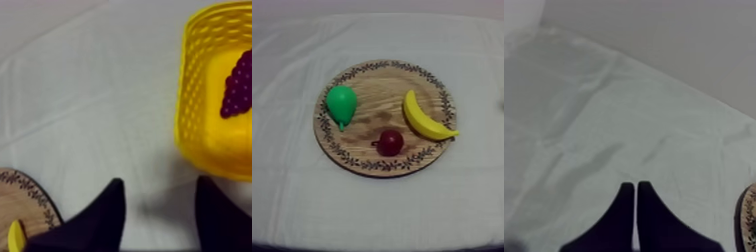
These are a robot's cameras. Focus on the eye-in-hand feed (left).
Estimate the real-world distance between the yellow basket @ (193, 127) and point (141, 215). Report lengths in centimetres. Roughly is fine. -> 15 centimetres
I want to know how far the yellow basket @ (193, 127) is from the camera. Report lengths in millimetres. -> 311 millimetres
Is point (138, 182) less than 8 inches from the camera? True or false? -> false
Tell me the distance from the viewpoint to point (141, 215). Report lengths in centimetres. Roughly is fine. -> 36 centimetres
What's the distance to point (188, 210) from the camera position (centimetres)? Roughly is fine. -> 34 centimetres
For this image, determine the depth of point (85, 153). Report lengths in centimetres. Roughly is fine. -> 41 centimetres
